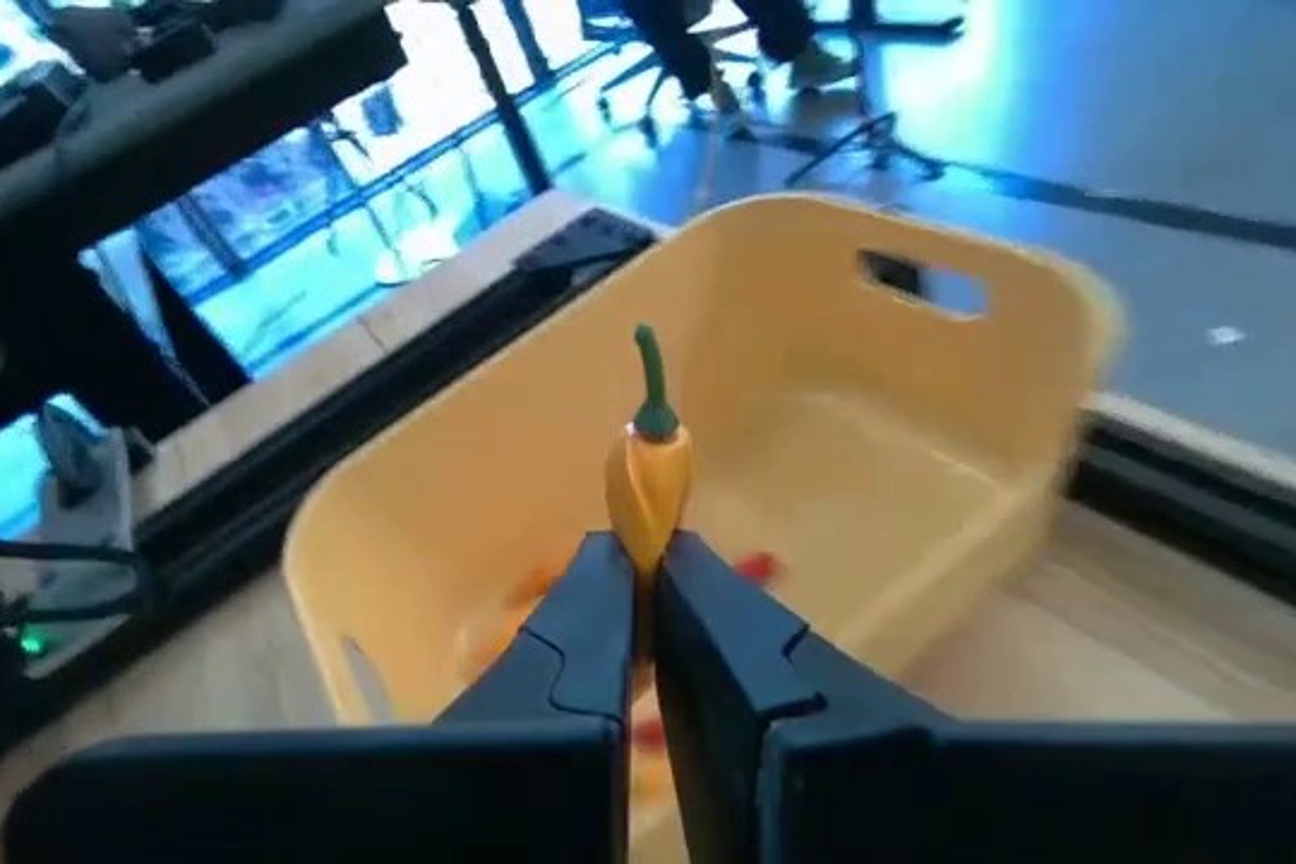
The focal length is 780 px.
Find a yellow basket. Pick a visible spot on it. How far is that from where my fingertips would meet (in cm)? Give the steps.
Where the fingertips would meet: at (657, 567), depth ≈ 10.9 cm
Yellow basket: at (879, 409), depth ≈ 27.4 cm
Ahead = object depth − fingertip depth = 27.4 − 10.9 = 16.5 cm
Right of the fingertips ≈ 9.4 cm
Down from the fingertips ≈ -2.8 cm
Total distance = √(ahead² + right² + down²) = √(16.5² + 9.4² + (-2.8)²) = 19.2 cm
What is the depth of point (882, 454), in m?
0.27
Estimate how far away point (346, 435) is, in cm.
38.4
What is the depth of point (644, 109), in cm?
294.4
